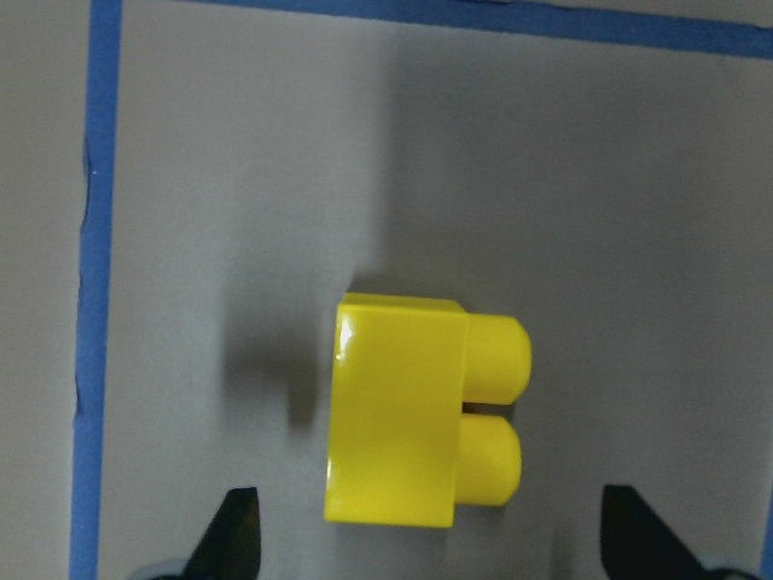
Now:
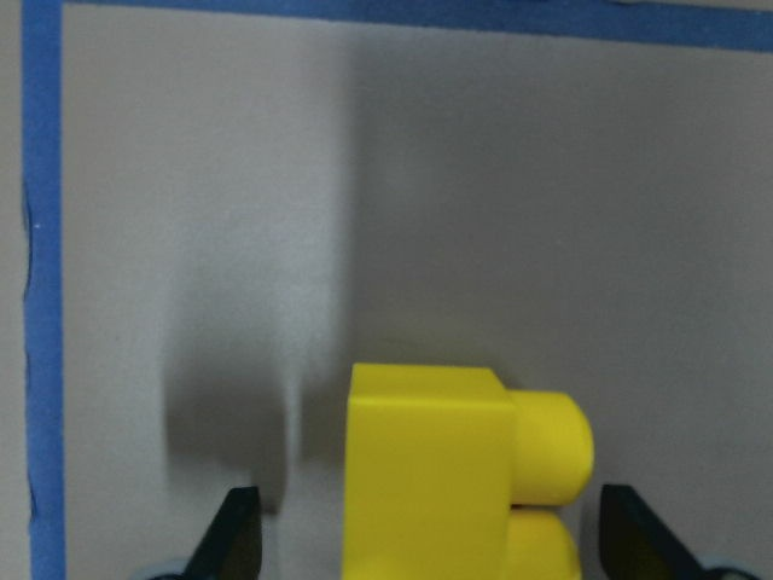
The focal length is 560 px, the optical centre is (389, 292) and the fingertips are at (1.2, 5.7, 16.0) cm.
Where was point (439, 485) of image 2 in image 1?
[405, 377]
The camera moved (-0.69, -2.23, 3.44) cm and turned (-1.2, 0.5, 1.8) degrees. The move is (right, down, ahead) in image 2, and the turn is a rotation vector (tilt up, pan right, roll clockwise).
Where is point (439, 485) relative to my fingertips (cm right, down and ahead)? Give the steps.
Same point in image 1: (405, 377)
Lens distortion: small
Without the rotation = (405, 377) rotated by (1.2, -0.5, -1.8) degrees = (403, 365)
Shift in y = 365 - 485 = -120 px
Pixels from centre = 365 - 292 = 73 px
Depth = (focal length * move down - pixels from centre * move ahead) / shift = (560 * (-2.23) - 73 * 3.44) / (-120) = (-1248.8 - 251.12) / (-120) = -1499.92 / (-120) = 12.5 cm
Right of the camera = (x - centre x) * depth / focal length = (439 - 389) * 12.5 / 560 = 1.1 cm
Down from the camera = (y - centre y) * depth / focal length = (485 - 292) * 12.5 / 560 = 4.3 cm
Offset = (right, down, depth) - fingertips = (1.1, 4.3, 12.5) - (1.2, 5.7, 16.0) = (-0.1, -1.4, -3.5) cm
Would closing now pinch that exact spot? no
